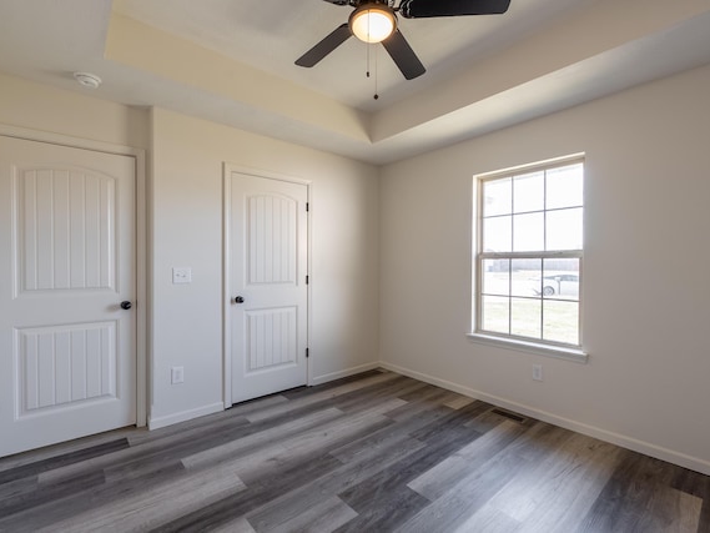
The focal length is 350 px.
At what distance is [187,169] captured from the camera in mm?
2769

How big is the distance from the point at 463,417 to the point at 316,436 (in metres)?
1.21

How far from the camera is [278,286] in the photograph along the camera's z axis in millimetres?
3321

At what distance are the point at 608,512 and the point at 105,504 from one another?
2.58m

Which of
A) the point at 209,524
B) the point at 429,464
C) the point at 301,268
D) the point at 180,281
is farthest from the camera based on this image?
the point at 301,268

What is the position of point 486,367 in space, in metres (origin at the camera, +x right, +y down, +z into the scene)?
(1.19, 0.92, 3.15)

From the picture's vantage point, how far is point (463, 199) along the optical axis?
3.30 metres

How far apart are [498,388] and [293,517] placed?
6.81ft

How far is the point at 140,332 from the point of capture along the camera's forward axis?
8.73ft

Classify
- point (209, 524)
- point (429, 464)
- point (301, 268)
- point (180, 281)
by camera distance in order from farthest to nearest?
1. point (301, 268)
2. point (180, 281)
3. point (429, 464)
4. point (209, 524)

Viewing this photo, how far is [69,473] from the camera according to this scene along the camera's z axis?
2.05 meters

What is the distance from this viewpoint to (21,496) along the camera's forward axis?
185 cm

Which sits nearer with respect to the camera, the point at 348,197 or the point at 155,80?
the point at 155,80

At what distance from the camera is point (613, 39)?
1900mm

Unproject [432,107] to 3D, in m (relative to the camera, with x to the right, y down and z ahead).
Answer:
(0.63, -1.29, 2.82)

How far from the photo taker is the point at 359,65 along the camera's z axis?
258cm

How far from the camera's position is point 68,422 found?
240 centimetres

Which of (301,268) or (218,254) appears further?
(301,268)

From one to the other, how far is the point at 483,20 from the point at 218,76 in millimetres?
1764

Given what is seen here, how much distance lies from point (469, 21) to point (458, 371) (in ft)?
9.25

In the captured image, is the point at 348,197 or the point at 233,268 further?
the point at 348,197

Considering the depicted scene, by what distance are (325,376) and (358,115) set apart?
104 inches

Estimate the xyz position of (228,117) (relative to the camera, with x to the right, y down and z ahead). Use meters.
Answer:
(-1.02, -1.21, 2.82)
